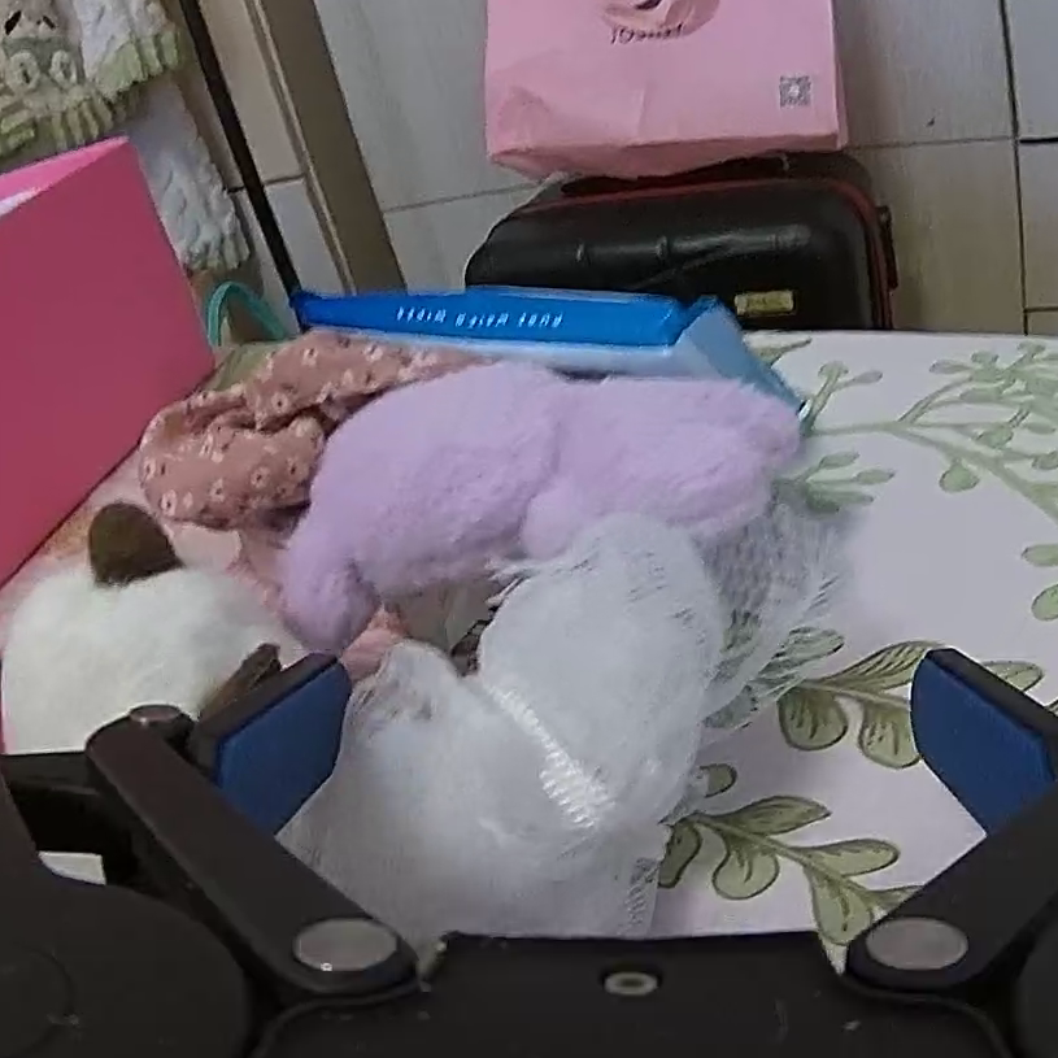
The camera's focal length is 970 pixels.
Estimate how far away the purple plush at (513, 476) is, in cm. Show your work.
Real size: about 10.1 cm
Opposite edges: (287, 541), (778, 402)
Size in pixels = sqrt((778 - 287)^2 + (541 - 402)^2) = 510 px
Distance = focal length * real size / size in pixels = 970 * 10.1 / 510 = 19.2 cm
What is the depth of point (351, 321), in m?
0.24
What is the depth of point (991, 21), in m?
0.79
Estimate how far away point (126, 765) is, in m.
0.07
